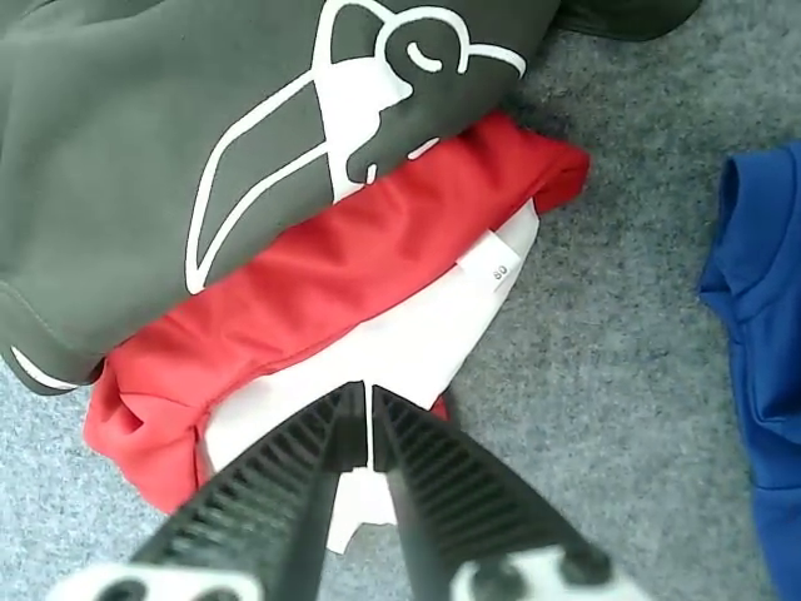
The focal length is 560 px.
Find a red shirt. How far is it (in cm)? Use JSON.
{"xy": [352, 263], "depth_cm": 18.1}
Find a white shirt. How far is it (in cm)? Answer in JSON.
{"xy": [401, 339], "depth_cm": 19.2}
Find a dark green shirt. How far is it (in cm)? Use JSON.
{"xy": [152, 150], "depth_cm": 16.8}
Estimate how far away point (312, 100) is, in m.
0.16
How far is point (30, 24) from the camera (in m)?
0.18
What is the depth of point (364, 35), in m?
0.16
